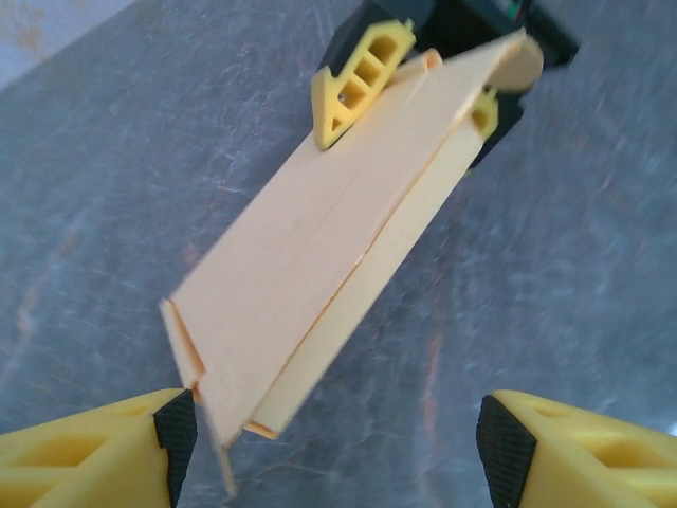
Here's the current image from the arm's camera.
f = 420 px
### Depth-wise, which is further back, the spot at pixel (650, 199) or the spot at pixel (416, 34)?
spot at pixel (650, 199)

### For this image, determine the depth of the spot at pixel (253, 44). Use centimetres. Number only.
42.4

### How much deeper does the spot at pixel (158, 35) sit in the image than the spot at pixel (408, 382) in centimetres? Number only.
24.2

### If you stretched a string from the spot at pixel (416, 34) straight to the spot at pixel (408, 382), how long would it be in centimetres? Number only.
17.1

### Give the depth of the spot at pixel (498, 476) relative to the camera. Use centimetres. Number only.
8.4

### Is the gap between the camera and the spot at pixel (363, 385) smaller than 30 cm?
yes

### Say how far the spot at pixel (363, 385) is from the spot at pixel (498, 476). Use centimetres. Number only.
13.9

